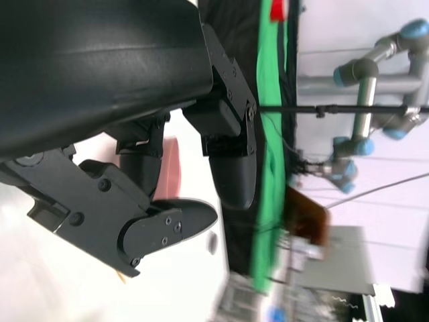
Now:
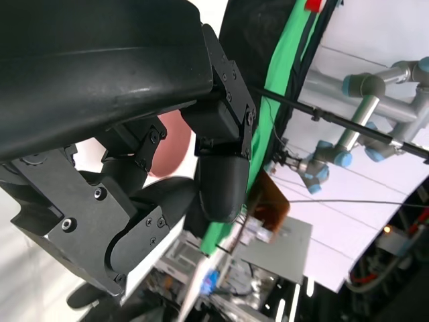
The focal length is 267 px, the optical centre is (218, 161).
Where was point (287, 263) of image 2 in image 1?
[351, 275]
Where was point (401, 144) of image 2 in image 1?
[418, 109]
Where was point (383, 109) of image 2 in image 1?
[384, 87]
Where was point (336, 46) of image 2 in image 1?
[314, 48]
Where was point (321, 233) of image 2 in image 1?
[373, 232]
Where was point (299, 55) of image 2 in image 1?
[282, 65]
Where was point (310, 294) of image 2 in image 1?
[391, 304]
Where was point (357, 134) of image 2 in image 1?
[369, 116]
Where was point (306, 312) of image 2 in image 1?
out of view
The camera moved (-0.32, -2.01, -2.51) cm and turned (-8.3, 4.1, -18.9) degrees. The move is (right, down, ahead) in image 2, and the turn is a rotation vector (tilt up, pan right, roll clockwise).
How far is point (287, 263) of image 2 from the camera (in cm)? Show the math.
Match in image 1: (351, 275)
Lens distortion: small
With the camera's turn undone = (351, 275) rotated by (8.3, -4.1, 18.9) degrees = (288, 260)
Shift in y = 260 - 263 = -3 px, too small to triangulate
Depth: about 145.2 cm
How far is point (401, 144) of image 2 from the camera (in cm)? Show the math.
Match in image 1: (418, 109)
Lens distortion: small
With the camera's turn undone = (418, 109) rotated by (8.3, -4.1, 18.9) degrees = (405, 136)
Shift in y = 136 - 144 = -8 px, too small to triangulate
Depth: about 77.7 cm
